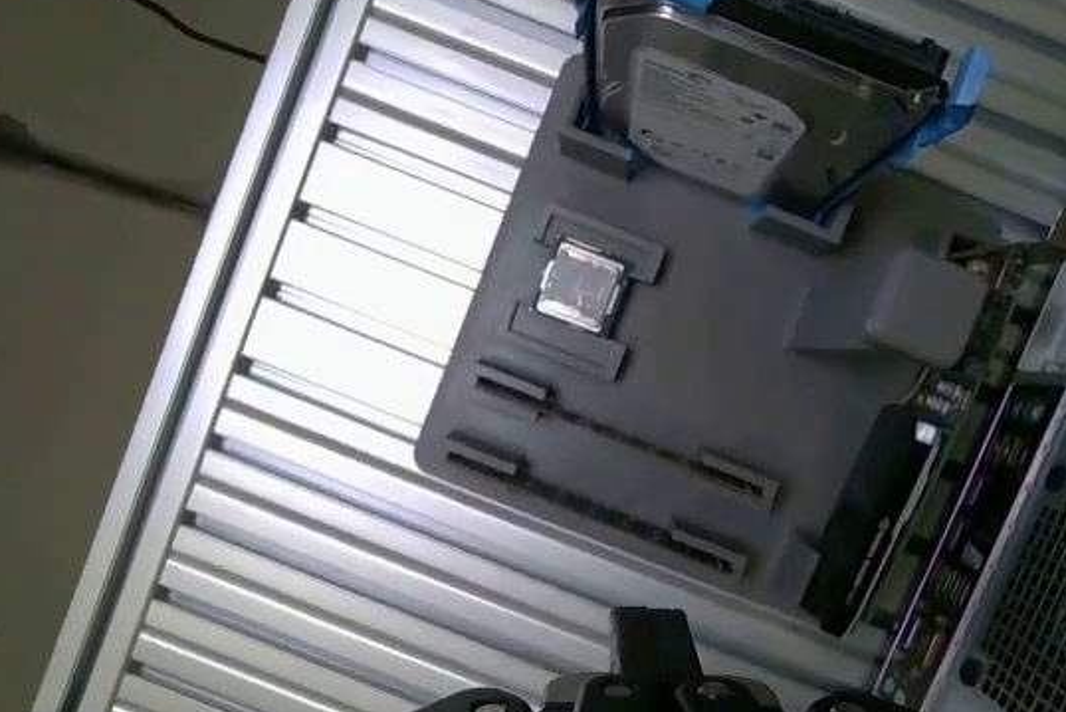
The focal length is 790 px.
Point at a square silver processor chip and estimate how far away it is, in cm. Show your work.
Location: (581, 284)
Edge pixels: (543, 274), (618, 299)
Size in the image = √((618 - 543)² + (299 - 274)²) = 79 px
True size ≈ 3.5 cm
Depth = focal length · true size / size in the image = 790 · 3.5 / 79 = 35.0 cm
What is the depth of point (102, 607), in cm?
38.1
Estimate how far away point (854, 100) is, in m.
0.22
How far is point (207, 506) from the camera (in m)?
0.38
